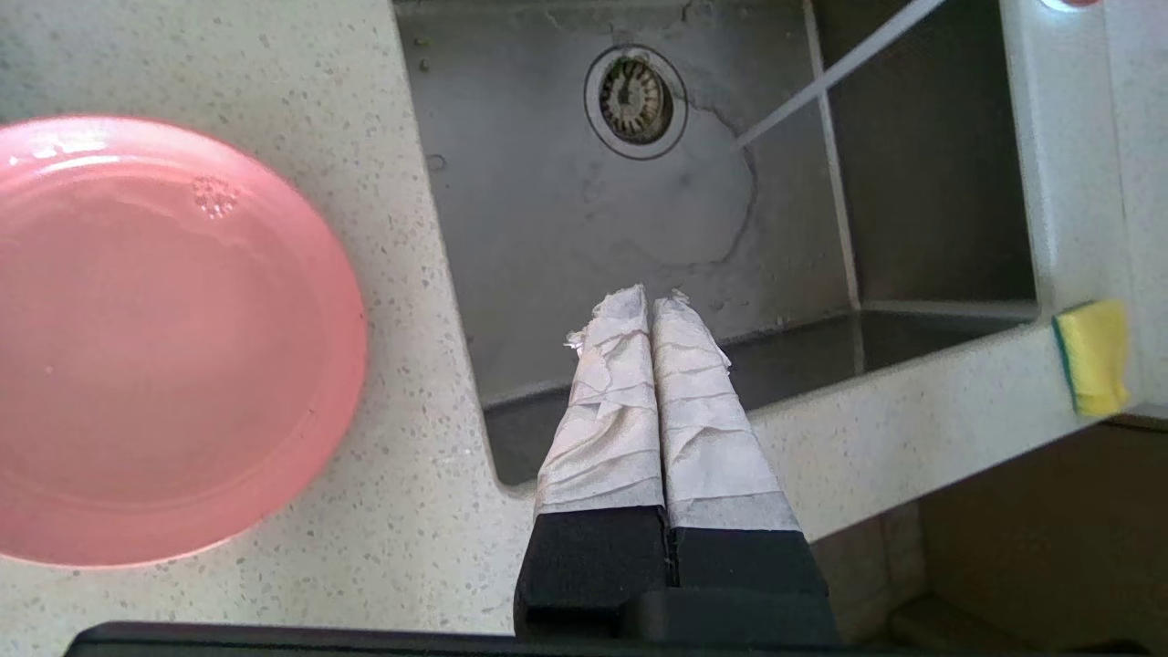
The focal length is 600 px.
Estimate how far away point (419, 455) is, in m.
0.33
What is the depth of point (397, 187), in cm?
32.6
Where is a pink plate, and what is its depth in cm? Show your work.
Location: (155, 338)
Edge pixels: (183, 129), (183, 556)
Size in pixels = 556 − 129 = 427 px
True size ≈ 19.2 cm
Distance = focal length × true size ÷ size in pixels = 600 × 19.2 ÷ 427 = 27.0 cm
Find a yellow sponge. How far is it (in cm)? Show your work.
Location: (1090, 356)
Edge pixels: (1086, 302), (1103, 418)
Size in pixels = √((1103 − 1086)² + (418 − 302)²) = 117 px
True size ≈ 9.9 cm
Distance = focal length × true size ÷ size in pixels = 600 × 9.9 ÷ 117 = 50.8 cm
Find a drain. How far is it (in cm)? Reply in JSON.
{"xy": [635, 101], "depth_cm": 62.2}
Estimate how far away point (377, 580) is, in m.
0.32
